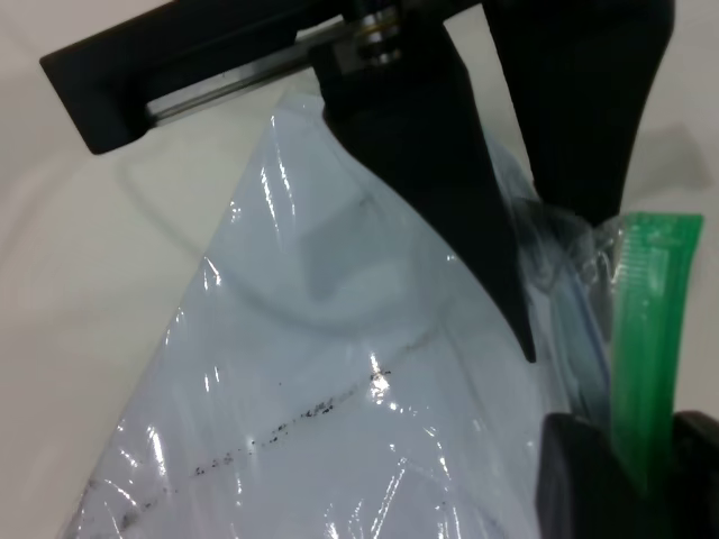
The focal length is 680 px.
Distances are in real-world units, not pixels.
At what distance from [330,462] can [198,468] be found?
0.051 meters

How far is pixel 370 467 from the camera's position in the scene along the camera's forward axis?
245mm

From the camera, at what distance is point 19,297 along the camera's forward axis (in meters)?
0.294

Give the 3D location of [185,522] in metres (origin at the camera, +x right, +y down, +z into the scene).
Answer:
(-0.062, 0.091, 0.254)

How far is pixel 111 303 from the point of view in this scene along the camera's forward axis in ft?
0.932

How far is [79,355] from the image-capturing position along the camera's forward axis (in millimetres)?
281

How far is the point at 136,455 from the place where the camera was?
0.265 metres

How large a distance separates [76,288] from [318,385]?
0.114 meters

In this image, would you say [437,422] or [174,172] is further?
[174,172]

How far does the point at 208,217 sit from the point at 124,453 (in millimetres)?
99

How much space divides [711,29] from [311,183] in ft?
0.535

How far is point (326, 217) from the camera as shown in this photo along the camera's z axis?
273 millimetres

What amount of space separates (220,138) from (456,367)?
0.139 metres

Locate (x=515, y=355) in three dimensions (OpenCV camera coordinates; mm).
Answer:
(57, 28, 243)

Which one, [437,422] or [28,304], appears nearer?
[437,422]

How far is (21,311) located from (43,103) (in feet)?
0.322

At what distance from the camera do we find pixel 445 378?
247 mm

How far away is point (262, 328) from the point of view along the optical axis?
0.878 ft

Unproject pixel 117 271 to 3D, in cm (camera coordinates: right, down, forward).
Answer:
(-9.9, -0.2, 28.7)

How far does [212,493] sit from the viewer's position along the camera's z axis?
0.837 ft
